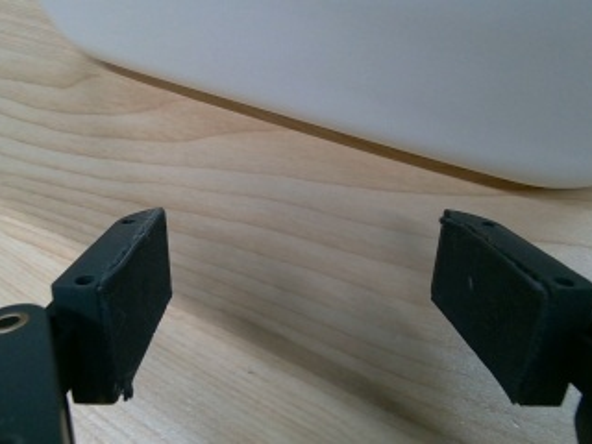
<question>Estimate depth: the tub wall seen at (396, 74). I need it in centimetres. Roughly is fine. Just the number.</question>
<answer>11</answer>
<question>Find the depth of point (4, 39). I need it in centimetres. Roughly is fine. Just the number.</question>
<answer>22</answer>
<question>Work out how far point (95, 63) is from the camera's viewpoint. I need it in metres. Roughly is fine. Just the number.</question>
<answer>0.20</answer>
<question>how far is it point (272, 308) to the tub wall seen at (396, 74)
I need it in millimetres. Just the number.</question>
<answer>76</answer>
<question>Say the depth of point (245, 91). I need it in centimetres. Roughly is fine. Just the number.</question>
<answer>14</answer>
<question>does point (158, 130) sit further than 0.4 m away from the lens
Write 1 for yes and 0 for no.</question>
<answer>0</answer>
